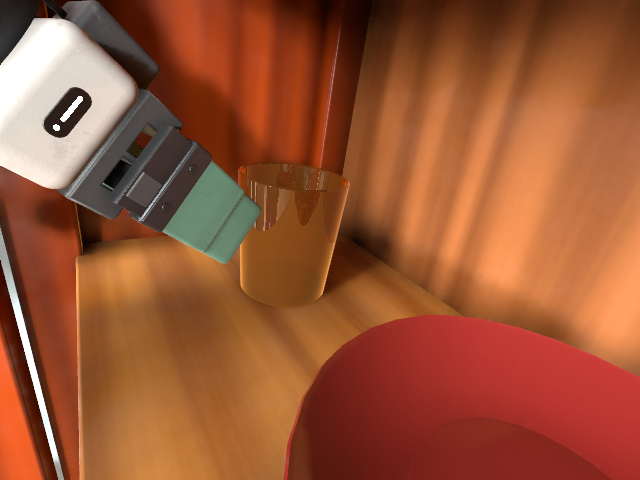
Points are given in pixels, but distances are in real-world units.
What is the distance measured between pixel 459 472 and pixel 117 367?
167 mm

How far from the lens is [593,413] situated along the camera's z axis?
14.1 cm

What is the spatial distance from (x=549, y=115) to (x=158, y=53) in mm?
284

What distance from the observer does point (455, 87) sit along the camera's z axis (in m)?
0.257

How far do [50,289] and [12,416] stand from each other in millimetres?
109

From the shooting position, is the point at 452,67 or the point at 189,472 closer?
the point at 189,472

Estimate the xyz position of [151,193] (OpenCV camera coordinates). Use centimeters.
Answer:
(-6.8, -1.9, 13.6)

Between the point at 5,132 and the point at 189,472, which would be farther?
the point at 189,472

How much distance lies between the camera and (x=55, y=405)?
0.310m

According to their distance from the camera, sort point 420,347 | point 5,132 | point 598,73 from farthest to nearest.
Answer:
point 598,73 > point 420,347 > point 5,132

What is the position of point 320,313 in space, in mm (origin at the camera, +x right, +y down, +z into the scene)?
(0, 54, 246)

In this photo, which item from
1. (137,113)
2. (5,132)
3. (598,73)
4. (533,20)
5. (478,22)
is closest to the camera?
(5,132)

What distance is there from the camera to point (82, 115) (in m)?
0.119

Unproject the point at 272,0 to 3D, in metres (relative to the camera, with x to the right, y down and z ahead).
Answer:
(-0.042, -0.209, 0.293)

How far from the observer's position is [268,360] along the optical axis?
0.197 m

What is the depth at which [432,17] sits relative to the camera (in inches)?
10.51

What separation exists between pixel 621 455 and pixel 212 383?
179 millimetres

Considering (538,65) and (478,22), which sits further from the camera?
(478,22)

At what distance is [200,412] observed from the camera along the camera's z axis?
0.160 meters

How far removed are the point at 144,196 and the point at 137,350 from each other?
0.335 ft

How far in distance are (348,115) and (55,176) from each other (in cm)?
28.8

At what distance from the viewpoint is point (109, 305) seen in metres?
0.221

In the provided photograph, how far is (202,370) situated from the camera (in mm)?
183
